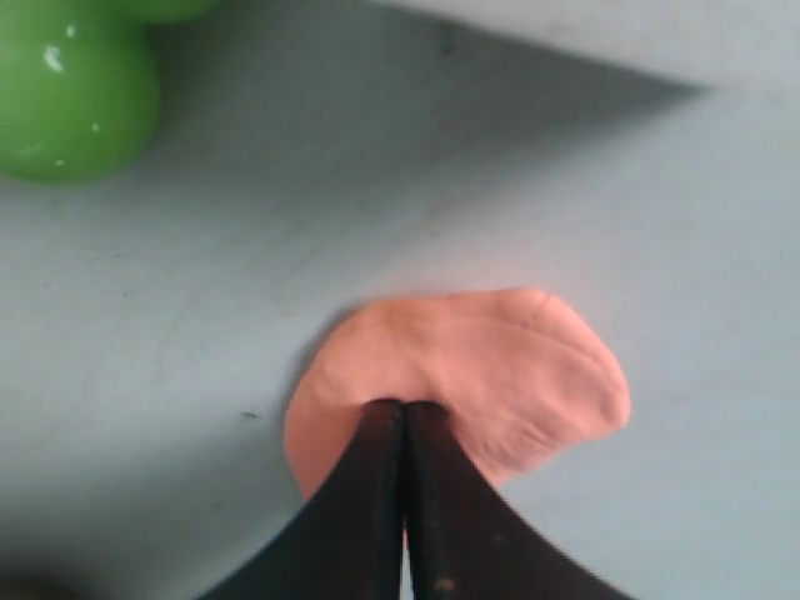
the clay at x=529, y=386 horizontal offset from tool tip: right by 2.2 centimeters
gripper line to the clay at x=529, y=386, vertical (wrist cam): up by 1.6 centimeters
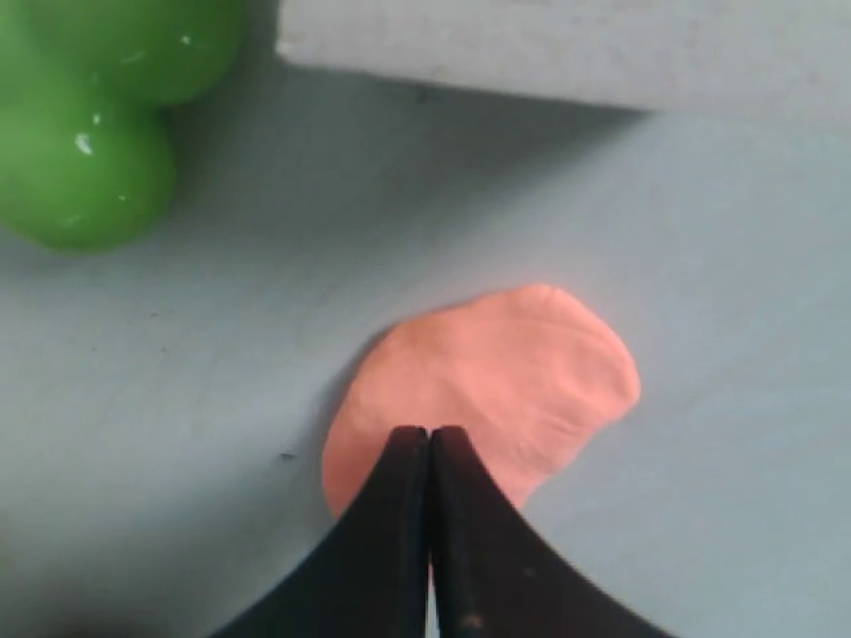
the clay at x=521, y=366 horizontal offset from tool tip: right by 1.8 centimeters
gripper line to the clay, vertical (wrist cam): up by 1.6 centimeters
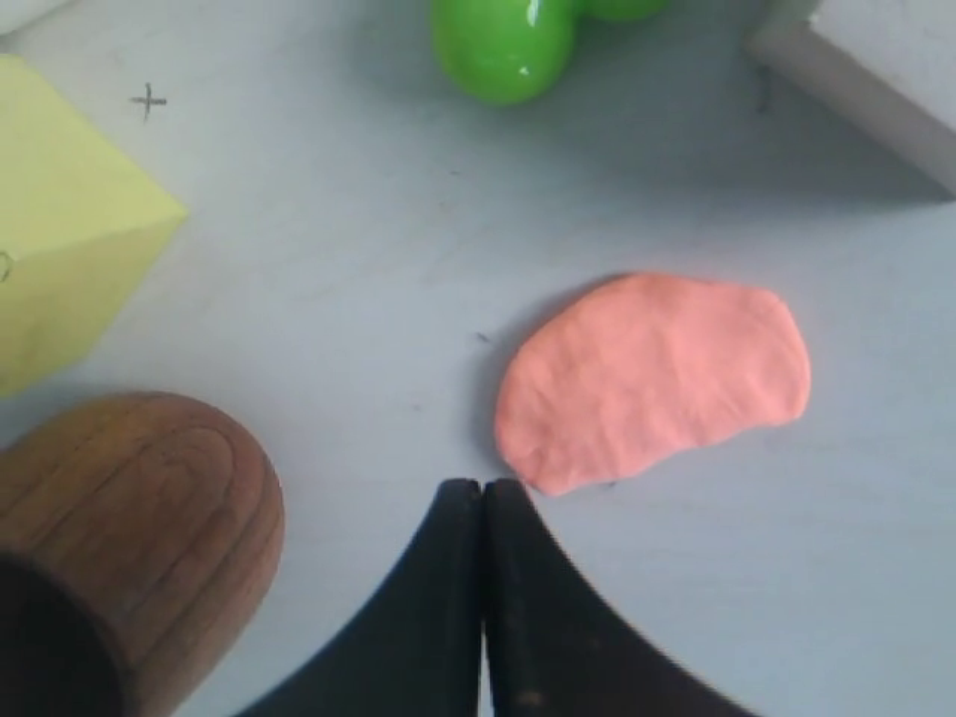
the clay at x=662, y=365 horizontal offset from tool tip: right by 4.3 centimeters
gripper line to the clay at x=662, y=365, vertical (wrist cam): up by 0.5 centimeters
